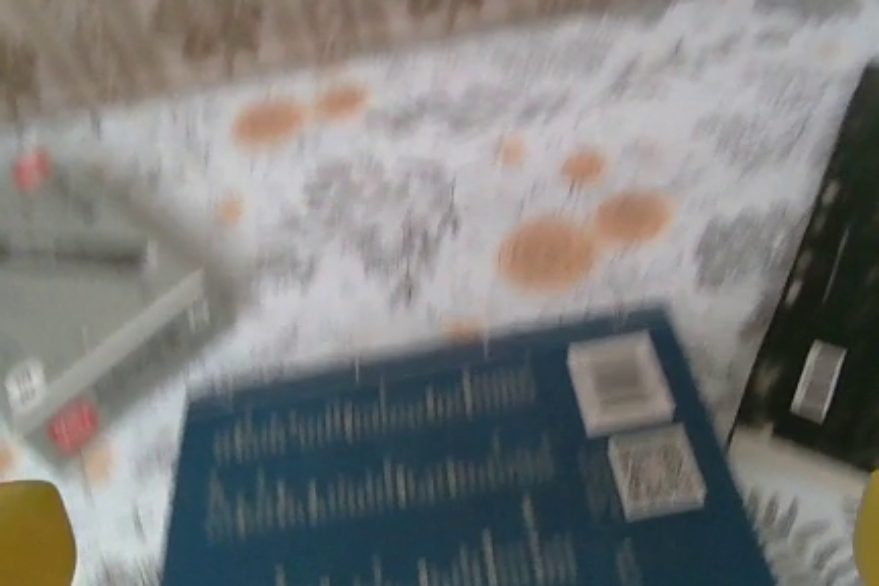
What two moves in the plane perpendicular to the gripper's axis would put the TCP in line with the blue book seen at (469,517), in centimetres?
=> right: 0.4, down: 12.0
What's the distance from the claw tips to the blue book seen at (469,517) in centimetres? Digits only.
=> 16.5
